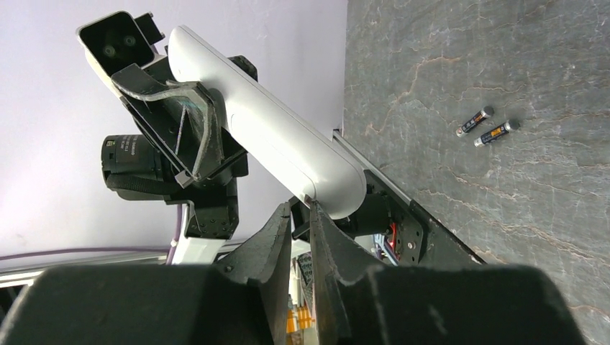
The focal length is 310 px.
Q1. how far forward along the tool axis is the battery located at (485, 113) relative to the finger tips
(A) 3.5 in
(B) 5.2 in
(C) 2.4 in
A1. (B)

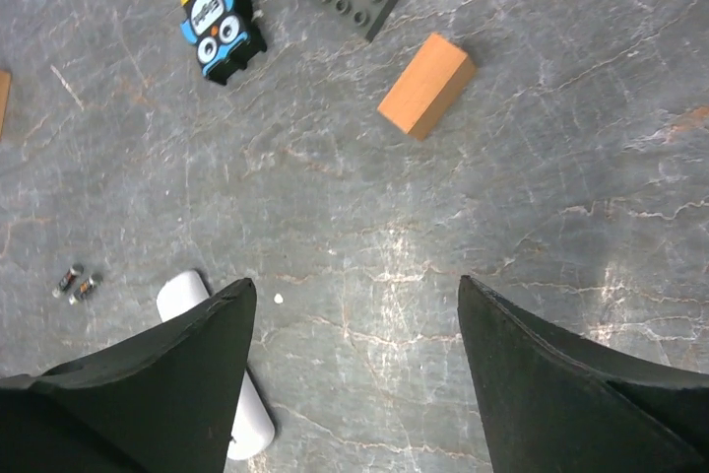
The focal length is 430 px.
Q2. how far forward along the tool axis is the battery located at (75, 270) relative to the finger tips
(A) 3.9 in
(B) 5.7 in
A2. (B)

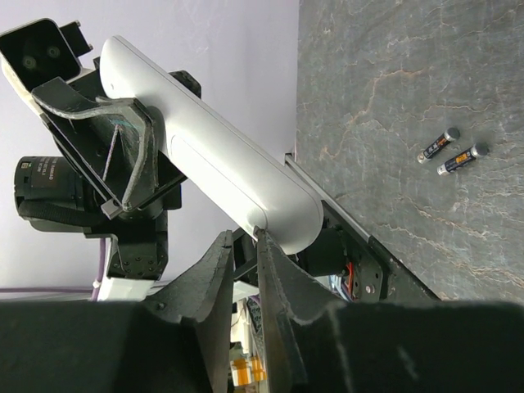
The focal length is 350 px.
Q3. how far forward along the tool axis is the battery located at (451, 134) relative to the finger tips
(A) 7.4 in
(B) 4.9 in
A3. (B)

